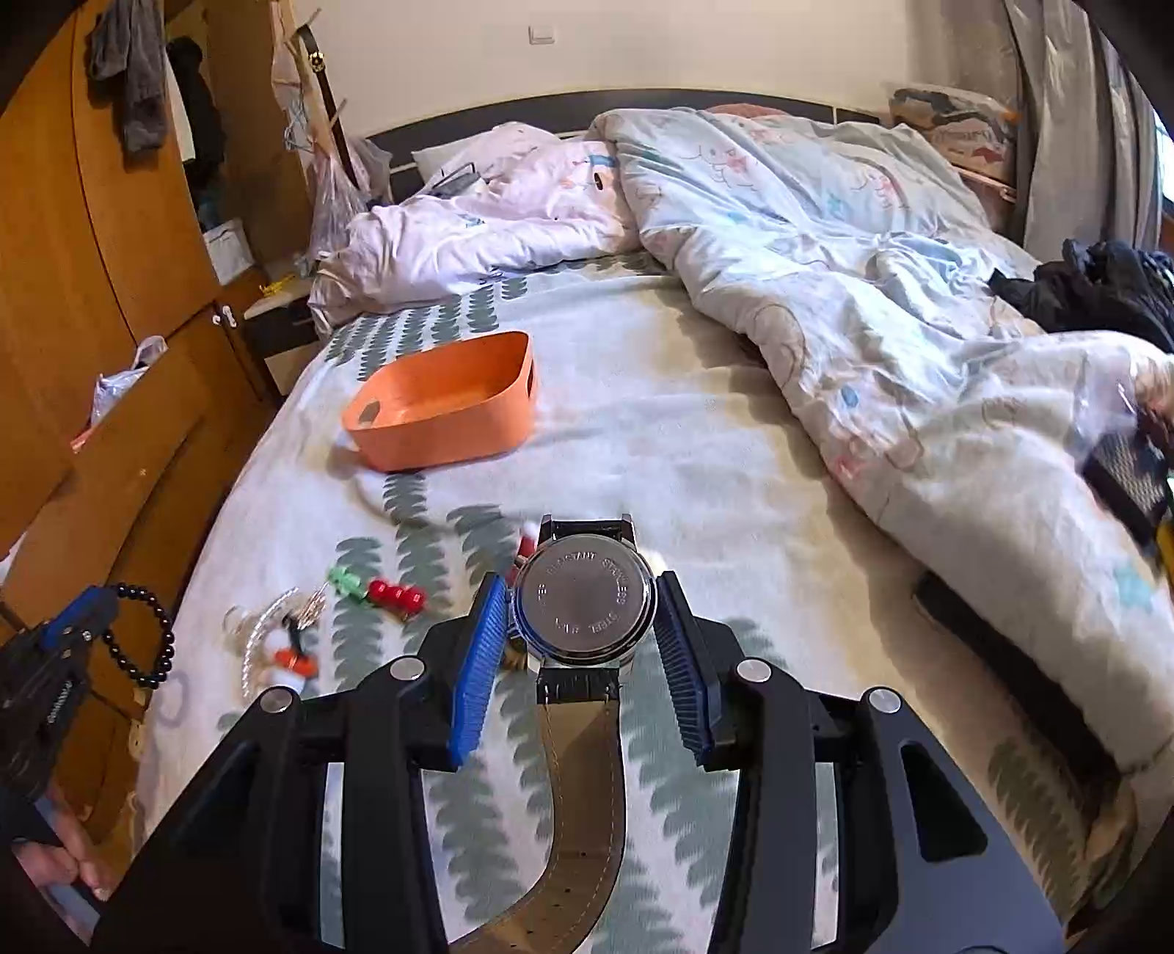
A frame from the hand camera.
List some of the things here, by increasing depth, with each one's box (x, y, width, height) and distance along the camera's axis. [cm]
1. red and green bracelet: [327, 566, 100, 53], 31.8 cm
2. orange plastic basket: [342, 331, 194, 141], 52.3 cm
3. clear plastic bag: [307, 150, 60, 111], 98.9 cm
4. clear plastic bag: [349, 137, 44, 67], 103.0 cm

